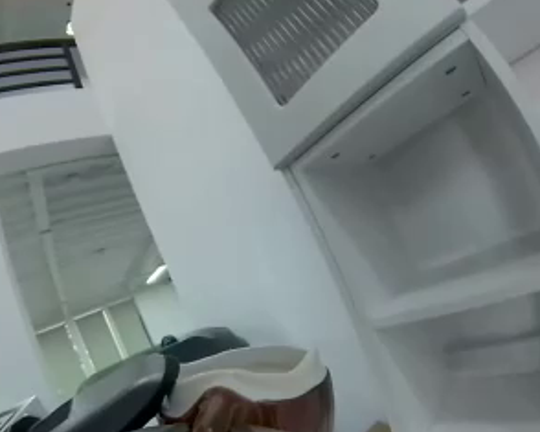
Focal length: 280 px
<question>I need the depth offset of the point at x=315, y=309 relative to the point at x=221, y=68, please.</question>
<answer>Around 29.7 cm deeper.</answer>
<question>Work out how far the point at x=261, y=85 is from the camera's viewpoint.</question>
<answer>41.2 cm from the camera.</answer>
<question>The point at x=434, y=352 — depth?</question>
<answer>Estimated at 45.0 cm.</answer>
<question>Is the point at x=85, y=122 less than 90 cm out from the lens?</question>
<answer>no</answer>
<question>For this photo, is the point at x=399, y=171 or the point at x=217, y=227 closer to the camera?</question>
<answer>The nearer one is the point at x=399, y=171.</answer>
